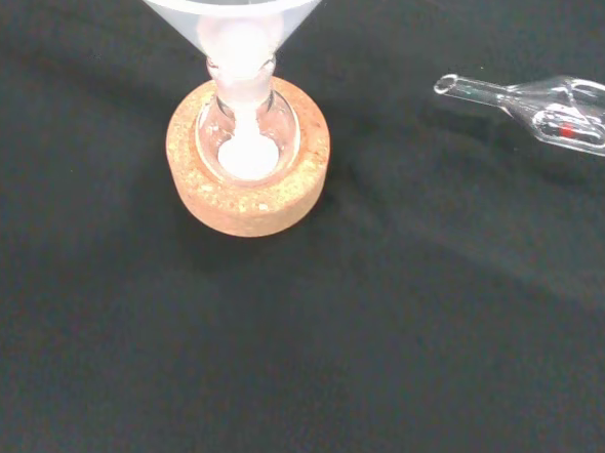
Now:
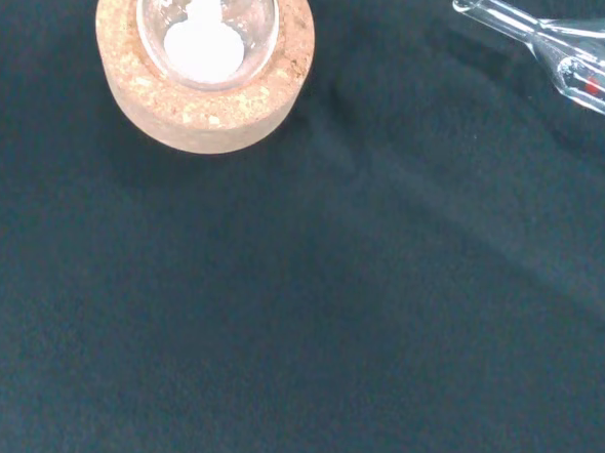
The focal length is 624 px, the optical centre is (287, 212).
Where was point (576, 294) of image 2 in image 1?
[591, 302]
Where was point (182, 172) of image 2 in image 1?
[244, 254]
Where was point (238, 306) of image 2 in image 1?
[305, 353]
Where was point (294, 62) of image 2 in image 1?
[316, 153]
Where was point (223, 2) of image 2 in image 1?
[256, 120]
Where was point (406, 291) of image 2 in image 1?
[442, 321]
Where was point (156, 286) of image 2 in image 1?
[238, 346]
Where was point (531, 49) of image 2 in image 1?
[507, 111]
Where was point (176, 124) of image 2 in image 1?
[235, 215]
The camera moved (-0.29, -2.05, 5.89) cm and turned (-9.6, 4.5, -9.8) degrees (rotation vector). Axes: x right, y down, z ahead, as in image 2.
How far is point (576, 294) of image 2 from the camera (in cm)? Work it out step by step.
Match in image 1: (591, 302)
Lens distortion: small
With the camera's turn undone = (591, 302) rotated by (9.6, -4.5, 9.8) degrees = (518, 240)
Shift in x = 518 - 576 = -58 px
Pixels from centre = 518 - 287 = 231 px
Depth = (focal length × move right - pixels from centre × move ahead) / shift = (624 × (-0.29) - 231 × 5.89) / (-58) = (-180.96 - 1360.59) / (-58) = -1541.55 / (-58) = 26.6 cm
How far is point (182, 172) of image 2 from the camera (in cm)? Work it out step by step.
Match in image 1: (244, 254)
Lens distortion: small
With the camera's turn undone = (244, 254) rotated by (9.6, -4.5, 9.8) degrees = (197, 137)
Shift in y = 137 - 172 = -35 px
Pixels from centre = 137 - 212 = -75 px
Depth = (focal length × move down - pixels from centre × move ahead) / shift = (624 × (-2.05) - (-75) × 5.89) / (-35) = (-1279.2 - (-441.75)) / (-35) = -837.45 / (-35) = 23.9 cm
